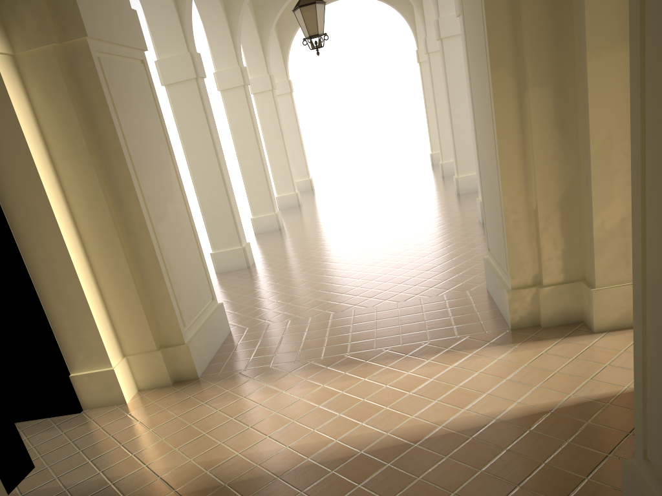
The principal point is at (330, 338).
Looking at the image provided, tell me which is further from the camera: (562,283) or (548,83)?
(562,283)

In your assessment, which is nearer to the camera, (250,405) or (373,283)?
(250,405)

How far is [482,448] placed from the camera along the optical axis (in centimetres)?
413

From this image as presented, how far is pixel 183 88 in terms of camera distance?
1025 cm

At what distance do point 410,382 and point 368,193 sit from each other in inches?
529

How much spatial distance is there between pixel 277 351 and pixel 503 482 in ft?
11.9

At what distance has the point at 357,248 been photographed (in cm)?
1101

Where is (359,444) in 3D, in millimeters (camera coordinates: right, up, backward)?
(230, -846, -4525)

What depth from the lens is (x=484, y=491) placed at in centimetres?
369

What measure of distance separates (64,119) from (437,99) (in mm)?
13800

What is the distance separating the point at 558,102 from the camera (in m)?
5.08

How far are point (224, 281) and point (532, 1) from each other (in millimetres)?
7202

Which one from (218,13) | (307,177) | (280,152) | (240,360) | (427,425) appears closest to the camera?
(427,425)

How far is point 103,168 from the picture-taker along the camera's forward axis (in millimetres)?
5737

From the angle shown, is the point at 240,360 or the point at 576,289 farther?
the point at 240,360

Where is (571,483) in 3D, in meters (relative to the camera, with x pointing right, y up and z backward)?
(1.53, -0.92, -3.59)

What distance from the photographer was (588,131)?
4898mm

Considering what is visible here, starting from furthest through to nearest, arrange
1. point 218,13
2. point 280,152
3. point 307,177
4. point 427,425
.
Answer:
point 307,177, point 280,152, point 218,13, point 427,425

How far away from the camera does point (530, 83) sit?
504 centimetres

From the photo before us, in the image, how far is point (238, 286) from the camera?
10143 millimetres

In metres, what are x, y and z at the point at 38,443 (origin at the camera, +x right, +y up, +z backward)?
(-2.98, -1.07, -5.77)

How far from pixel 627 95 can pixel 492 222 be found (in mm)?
1907

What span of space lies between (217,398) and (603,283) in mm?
3967
